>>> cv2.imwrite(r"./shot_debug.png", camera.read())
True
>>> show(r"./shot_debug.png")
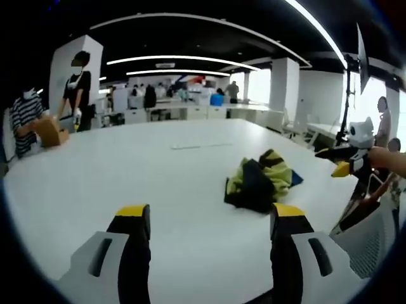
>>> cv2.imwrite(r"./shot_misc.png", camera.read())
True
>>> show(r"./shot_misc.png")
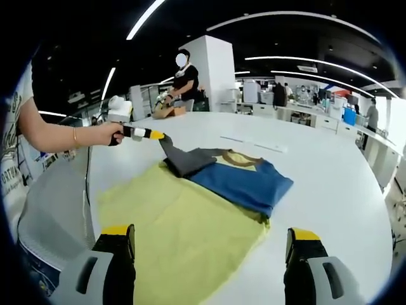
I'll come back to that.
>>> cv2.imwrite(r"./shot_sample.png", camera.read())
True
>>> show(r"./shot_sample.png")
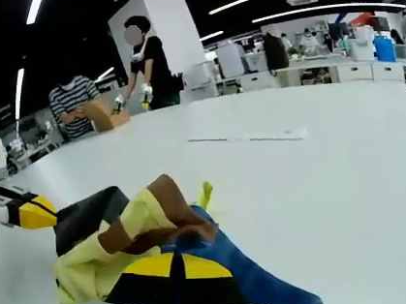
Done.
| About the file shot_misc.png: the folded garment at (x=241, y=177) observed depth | 31.2 centimeters |
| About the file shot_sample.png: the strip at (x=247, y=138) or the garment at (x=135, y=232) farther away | the strip |
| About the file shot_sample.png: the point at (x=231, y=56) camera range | 228.7 centimeters |
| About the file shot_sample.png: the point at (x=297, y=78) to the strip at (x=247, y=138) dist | 440.6 centimeters |
